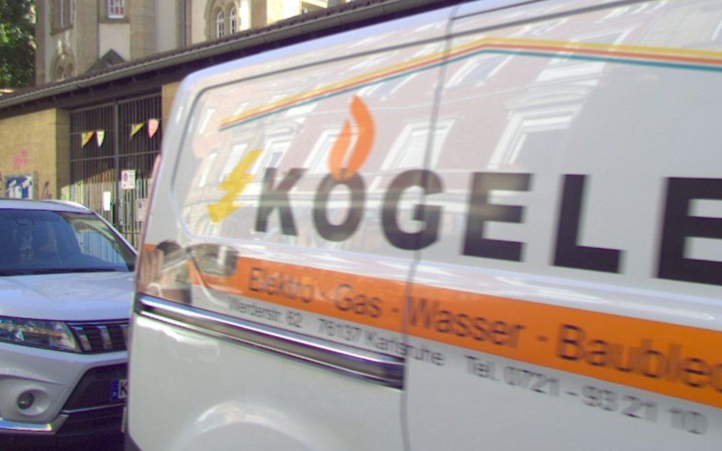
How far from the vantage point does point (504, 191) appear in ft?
4.61

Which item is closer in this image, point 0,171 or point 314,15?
point 314,15

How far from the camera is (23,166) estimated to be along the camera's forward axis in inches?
548

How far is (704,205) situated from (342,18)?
1.06m

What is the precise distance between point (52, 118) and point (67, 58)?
415 inches

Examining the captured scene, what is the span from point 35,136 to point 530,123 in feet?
45.8

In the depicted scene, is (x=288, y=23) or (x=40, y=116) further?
(x=40, y=116)

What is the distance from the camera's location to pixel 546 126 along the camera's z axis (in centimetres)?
115

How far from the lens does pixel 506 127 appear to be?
1416 mm

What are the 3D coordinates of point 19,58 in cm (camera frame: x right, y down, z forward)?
(-1391, -664, 2889)

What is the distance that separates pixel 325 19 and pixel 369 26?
166 millimetres

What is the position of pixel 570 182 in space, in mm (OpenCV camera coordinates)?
(334, -67, 1119)

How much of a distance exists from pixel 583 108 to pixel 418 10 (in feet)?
1.47

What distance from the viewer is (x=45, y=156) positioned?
13.2 m

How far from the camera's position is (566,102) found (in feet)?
3.73

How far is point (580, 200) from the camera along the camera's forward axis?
1.30 metres

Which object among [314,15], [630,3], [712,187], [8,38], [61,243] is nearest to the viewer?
[712,187]

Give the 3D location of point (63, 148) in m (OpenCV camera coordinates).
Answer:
(-5.46, -1.40, 13.08)

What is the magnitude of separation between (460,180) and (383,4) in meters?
0.40

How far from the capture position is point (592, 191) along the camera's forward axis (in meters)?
1.29

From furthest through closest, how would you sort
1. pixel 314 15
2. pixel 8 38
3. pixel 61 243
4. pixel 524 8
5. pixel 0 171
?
pixel 8 38 → pixel 0 171 → pixel 61 243 → pixel 314 15 → pixel 524 8

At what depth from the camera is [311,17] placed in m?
1.65

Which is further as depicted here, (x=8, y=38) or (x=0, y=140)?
(x=8, y=38)
